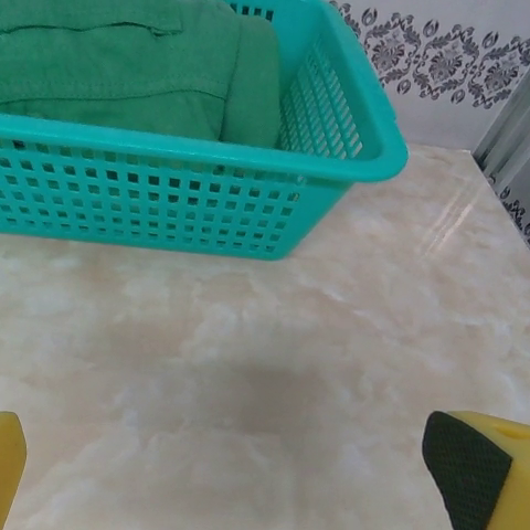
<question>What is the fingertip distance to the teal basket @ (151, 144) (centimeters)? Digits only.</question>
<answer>13.9</answer>
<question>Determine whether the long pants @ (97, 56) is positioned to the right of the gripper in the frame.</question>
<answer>no</answer>
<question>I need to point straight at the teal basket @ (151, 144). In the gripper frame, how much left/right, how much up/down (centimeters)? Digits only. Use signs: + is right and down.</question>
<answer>[-3.5, -3.9]</answer>
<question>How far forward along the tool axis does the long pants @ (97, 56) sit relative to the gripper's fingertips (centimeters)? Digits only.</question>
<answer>24.6</answer>
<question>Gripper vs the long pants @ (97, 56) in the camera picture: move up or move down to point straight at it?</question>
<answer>up</answer>
